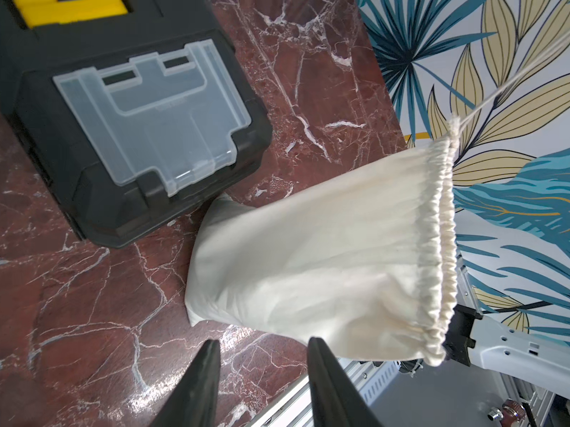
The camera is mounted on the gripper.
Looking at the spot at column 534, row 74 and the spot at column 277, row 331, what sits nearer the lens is the spot at column 277, row 331.
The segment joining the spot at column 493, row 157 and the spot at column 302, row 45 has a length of 0.494 m.
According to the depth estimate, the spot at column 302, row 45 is 0.529 m from the camera.
